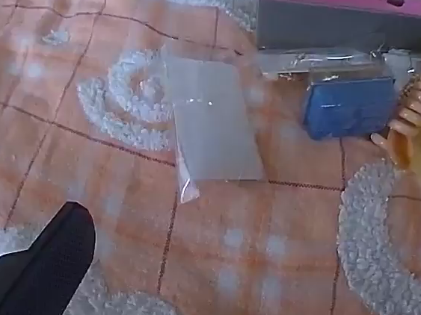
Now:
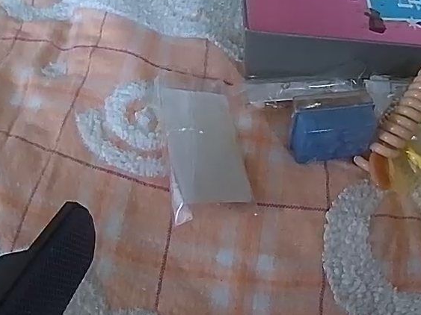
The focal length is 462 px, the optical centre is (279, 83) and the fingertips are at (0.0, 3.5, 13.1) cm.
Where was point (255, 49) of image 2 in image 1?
[268, 18]
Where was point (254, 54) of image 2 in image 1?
[267, 24]
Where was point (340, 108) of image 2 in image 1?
[358, 82]
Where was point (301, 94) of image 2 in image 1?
[317, 66]
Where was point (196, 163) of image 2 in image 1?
[204, 137]
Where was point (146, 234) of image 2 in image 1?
[150, 212]
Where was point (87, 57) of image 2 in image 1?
[91, 25]
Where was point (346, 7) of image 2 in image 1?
out of view
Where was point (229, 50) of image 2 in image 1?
[240, 19]
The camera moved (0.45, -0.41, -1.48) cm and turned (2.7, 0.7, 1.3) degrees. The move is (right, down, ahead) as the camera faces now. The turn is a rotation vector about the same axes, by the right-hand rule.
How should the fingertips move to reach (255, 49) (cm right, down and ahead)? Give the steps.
Same point in image 1: (268, 18)
Lens distortion: small
Without the rotation = (268, 18) rotated by (-2.7, -0.7, -1.3) degrees = (261, 40)
Parallax in y = 40 − 49 = -9 px, too small to triangulate
Depth ≈ 27.5 cm
Right of the camera = (x − centre x) × depth / focal length = (255 − 279) × 27.5 / 462 = -1.4 cm
Down from the camera = (y − centre y) × depth / focal length = (49 − 83) × 27.5 / 462 = -2.0 cm
Offset = (right, down, depth) − fingertips = (-1.4, -2.0, 27.5) − (0.0, 3.5, 13.1) = (-1.4, -5.5, 14.4) cm
Is that point where the fingertips would close? no
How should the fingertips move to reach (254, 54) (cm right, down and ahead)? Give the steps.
Same point in image 1: (267, 24)
Lens distortion: small
Without the rotation = (267, 24) rotated by (-2.7, -0.7, -1.3) degrees = (260, 46)
Parallax in y = 46 − 54 = -8 px, too small to triangulate
Depth ≈ 27.9 cm
Right of the camera = (x − centre x) × depth / focal length = (254 − 279) × 27.9 / 462 = -1.5 cm
Down from the camera = (y − centre y) × depth / focal length = (54 − 83) × 27.9 / 462 = -1.8 cm
Offset = (right, down, depth) − fingertips = (-1.5, -1.8, 27.9) − (0.0, 3.5, 13.1) = (-1.5, -5.3, 14.8) cm
Is that point where the fingertips would close? no
